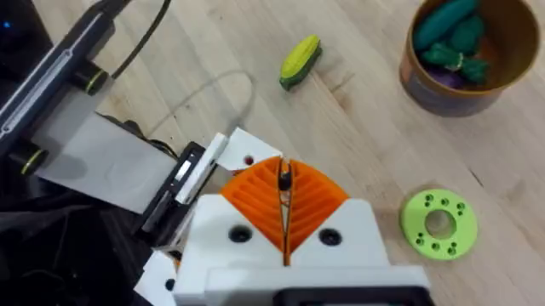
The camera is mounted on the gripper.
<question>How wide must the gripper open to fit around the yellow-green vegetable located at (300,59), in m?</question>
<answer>Around 0.038 metres, I'd say.</answer>
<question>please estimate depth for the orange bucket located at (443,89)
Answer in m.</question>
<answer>It's 0.348 metres away.</answer>
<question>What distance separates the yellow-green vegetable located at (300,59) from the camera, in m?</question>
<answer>0.456 metres.</answer>
